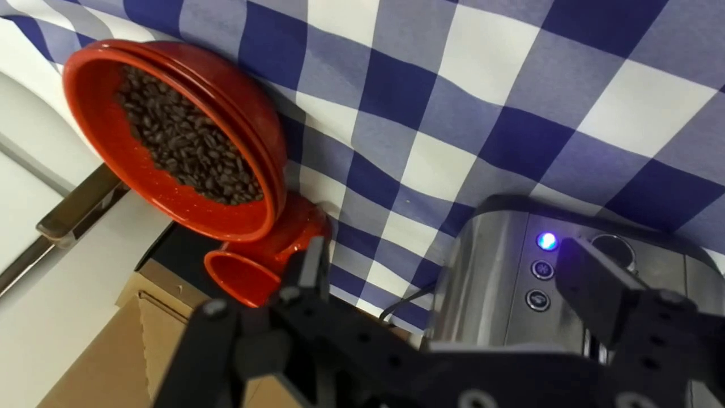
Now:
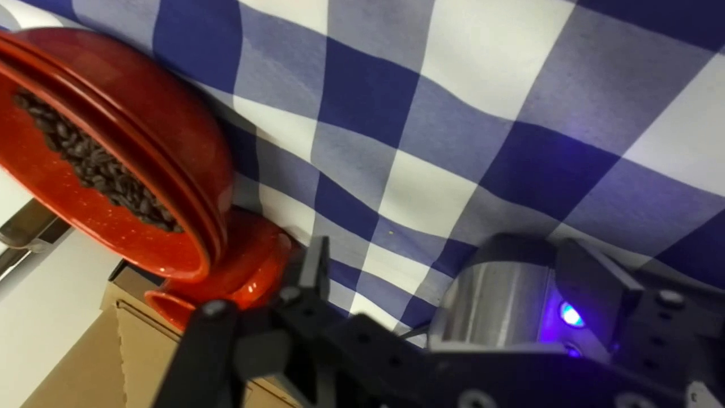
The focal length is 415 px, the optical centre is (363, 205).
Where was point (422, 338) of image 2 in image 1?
[428, 299]
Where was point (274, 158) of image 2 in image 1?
[318, 142]
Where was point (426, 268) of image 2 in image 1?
[434, 231]
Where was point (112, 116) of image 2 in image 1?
[221, 103]
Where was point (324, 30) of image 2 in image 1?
[369, 44]
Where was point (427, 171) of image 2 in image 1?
[439, 147]
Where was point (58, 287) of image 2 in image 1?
[75, 283]
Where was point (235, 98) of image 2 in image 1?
[298, 94]
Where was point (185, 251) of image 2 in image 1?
[242, 219]
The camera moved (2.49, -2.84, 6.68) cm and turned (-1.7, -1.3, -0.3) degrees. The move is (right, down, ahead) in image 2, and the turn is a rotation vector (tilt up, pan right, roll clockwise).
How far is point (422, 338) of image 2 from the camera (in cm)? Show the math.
Same point in image 1: (428, 299)
Lens distortion: small
With the camera's turn undone = (428, 299) rotated by (1.7, 1.3, 0.3) degrees = (437, 287)
Shift in y = 287 - 338 = -51 px
Pixels from centre = 287 - 205 = 82 px
Depth = (focal length * move down - pixels from centre * move ahead) / shift = (415 * (-2.84) - 82 * 6.68) / (-51) = (-1178.6 - 547.76) / (-51) = -1726.36 / (-51) = 33.9 cm
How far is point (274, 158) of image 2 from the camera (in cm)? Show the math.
Same point in image 1: (318, 142)
Lens distortion: small
With the camera's turn undone = (318, 142) rotated by (1.7, 1.3, 0.3) degrees = (328, 129)
Shift in x = 328 - 274 = 54 px
Pixels from centre = 328 - 363 = -35 px
Depth = (focal length * move right - pixels from centre * move ahead) / shift = (415 * 2.49 - (-35) * 6.68) / 54 = (1033.35 - (-233.8)) / 54 = 1267.15 / 54 = 23.5 cm
